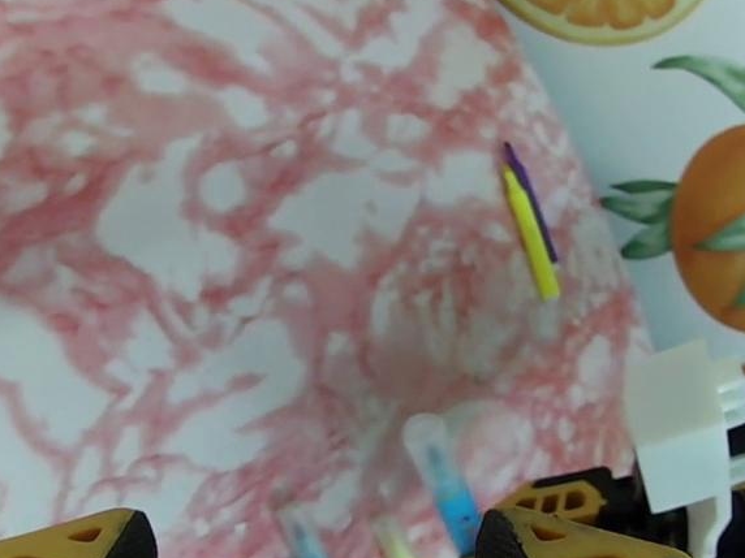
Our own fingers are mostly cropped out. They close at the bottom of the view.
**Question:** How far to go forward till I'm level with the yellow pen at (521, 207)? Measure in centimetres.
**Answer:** 35.6

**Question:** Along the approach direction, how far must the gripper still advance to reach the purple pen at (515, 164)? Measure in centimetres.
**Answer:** 39.0

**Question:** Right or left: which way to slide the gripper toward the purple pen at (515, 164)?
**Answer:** right

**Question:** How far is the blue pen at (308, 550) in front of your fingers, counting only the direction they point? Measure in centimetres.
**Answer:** 9.5

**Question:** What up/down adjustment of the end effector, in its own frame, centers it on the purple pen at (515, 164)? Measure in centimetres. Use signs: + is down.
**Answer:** 4.5

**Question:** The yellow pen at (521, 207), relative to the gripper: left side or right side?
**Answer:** right

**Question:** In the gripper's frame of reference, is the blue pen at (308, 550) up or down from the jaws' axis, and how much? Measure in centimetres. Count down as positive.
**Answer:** 14.9

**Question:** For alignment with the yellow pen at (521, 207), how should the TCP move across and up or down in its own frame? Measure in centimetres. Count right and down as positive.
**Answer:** 17.2, 7.2

